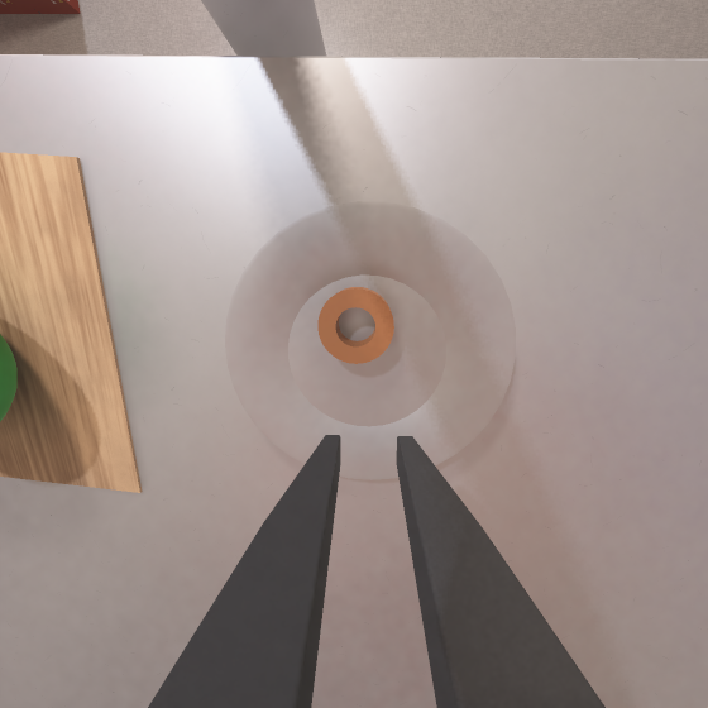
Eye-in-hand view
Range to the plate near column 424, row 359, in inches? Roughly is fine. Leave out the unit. 10
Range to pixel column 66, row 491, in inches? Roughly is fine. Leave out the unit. 13
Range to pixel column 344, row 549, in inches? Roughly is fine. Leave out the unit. 13
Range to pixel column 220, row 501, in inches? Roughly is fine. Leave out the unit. 13
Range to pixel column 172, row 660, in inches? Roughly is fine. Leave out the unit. 16
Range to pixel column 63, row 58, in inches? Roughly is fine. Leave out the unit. 8
